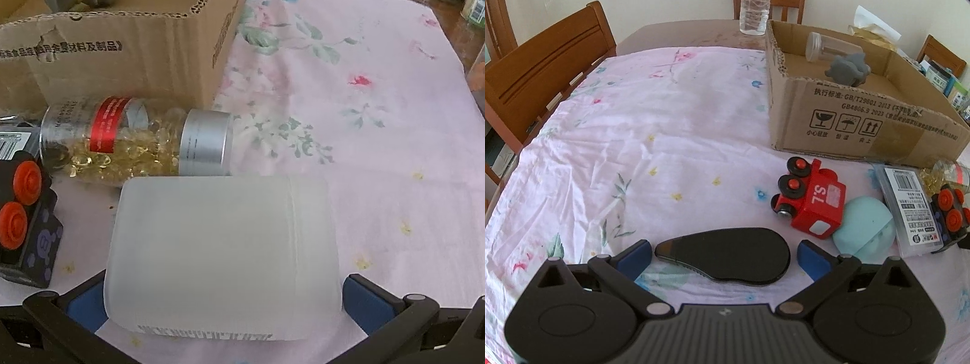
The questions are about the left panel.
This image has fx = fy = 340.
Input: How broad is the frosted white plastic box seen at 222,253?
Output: ~3.2 in
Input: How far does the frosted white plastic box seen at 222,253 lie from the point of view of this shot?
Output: ~4.5 in
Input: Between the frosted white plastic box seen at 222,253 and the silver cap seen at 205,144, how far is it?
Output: ~2.0 in
